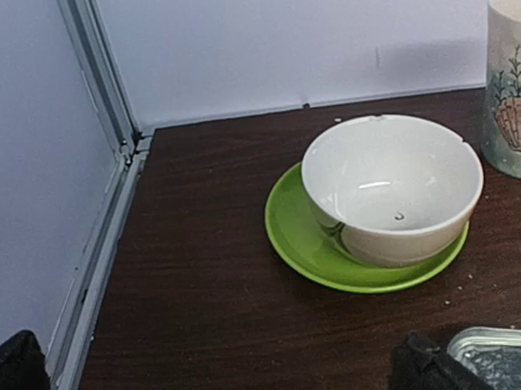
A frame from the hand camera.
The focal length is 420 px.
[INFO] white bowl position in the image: <391, 188>
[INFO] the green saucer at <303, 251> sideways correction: right: 5.9 cm
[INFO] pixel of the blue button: no blue button visible
